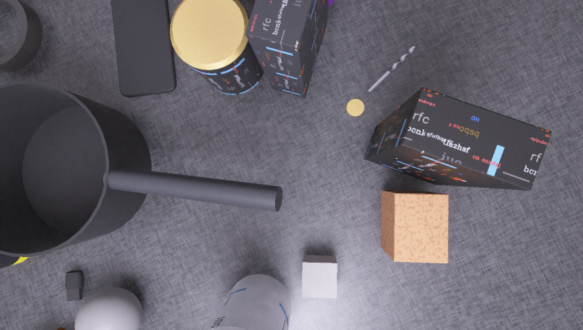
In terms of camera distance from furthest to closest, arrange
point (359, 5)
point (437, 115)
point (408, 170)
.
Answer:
point (359, 5) → point (408, 170) → point (437, 115)

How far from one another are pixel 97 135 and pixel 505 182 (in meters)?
0.429

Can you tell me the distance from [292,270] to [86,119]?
30.8 centimetres

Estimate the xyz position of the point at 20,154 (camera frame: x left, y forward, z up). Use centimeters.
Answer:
(32.8, 44.0, 1.3)

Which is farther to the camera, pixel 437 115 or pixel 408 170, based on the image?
pixel 408 170

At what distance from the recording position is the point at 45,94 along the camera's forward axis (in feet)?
1.278

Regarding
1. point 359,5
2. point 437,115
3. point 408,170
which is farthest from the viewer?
point 359,5

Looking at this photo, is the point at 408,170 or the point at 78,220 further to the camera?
the point at 78,220

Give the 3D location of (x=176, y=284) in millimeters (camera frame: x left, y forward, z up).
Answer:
(137, 431, -143)

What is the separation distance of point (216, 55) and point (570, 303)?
1.501 ft

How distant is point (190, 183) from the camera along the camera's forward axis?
32.2 centimetres

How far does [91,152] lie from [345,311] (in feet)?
1.169

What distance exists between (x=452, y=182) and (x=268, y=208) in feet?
0.561

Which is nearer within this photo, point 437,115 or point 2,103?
point 437,115

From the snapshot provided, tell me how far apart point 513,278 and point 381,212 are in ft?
0.533

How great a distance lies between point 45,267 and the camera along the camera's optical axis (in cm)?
44.3

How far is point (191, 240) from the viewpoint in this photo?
0.432 m

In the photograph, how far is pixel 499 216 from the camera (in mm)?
409

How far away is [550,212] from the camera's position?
1.330ft

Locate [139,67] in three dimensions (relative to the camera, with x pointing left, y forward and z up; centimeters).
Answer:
(18.3, 43.5, 11.7)

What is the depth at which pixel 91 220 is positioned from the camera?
0.343 m

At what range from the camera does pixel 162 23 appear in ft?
1.427

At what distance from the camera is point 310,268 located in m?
0.385
